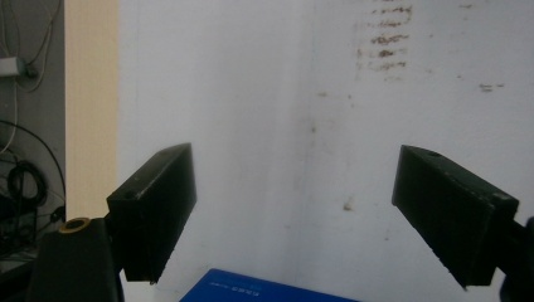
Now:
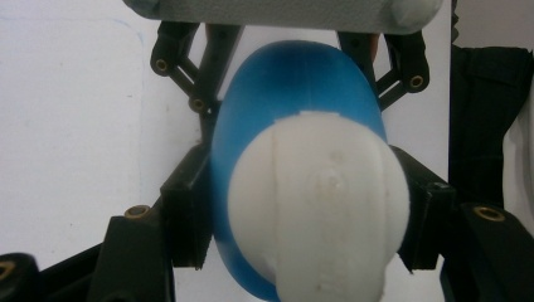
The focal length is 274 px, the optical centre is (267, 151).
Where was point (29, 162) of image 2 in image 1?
[198, 32]
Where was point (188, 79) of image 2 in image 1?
moved
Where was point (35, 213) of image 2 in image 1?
[204, 84]
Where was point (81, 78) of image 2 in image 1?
out of view
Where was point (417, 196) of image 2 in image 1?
on the gripper
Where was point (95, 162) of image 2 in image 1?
[263, 29]
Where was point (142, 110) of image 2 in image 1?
out of view
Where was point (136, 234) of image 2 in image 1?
on the gripper
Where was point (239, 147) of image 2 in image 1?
out of view
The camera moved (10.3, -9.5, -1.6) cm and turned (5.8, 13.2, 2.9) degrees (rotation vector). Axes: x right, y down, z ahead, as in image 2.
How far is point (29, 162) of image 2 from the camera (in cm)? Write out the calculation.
Same point in image 1: (198, 32)
Lens distortion: small
With the camera's turn undone = (198, 32) rotated by (-5.8, -13.2, -2.9) degrees = (124, 60)
Parallax in y = 60 - 162 = -102 px
Pixels from centre = 60 - 151 = -91 px
Depth = (focal length * move down - pixels from centre * move ahead) / parallax = (274 * (-9.5) - (-91) * (-1.6)) / (-102) = (-2603 - 145.6) / (-102) = -2748.6 / (-102) = 26.9 cm
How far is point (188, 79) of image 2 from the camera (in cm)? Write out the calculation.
Same point in image 1: it moved, so can't triangulate
Depth ≈ 13.1 cm
